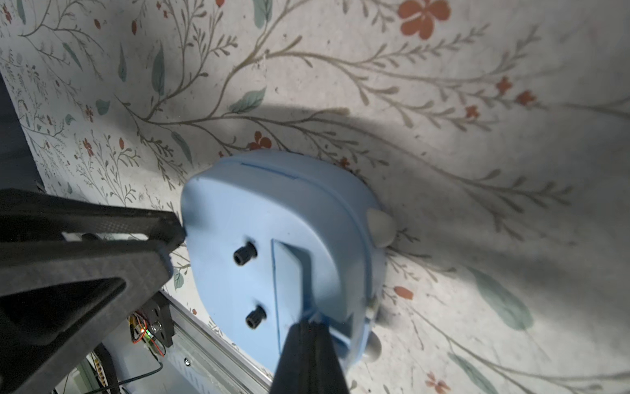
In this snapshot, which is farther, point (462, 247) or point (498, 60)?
point (462, 247)

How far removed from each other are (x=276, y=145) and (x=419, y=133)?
2.72 inches

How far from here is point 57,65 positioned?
256 mm

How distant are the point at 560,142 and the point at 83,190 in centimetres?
44.7

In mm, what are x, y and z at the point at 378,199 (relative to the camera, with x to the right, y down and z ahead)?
(27, 1, 116)

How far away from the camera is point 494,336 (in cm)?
10.9

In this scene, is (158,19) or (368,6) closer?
(368,6)

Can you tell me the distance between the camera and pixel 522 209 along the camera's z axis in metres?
0.09

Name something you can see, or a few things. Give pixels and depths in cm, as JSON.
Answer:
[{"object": "battery cover", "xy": [288, 281], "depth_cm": 10.1}]

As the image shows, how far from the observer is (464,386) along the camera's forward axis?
0.412ft

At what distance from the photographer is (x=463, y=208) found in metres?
0.10

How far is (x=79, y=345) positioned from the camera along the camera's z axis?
0.11 meters

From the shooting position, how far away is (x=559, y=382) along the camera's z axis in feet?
0.34

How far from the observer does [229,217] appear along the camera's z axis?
0.366 feet

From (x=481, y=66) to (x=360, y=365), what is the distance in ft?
0.49

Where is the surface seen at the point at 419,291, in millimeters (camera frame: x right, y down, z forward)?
(45, 38, 121)

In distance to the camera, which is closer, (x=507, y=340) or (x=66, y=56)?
(x=507, y=340)

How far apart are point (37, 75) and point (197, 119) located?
287 mm
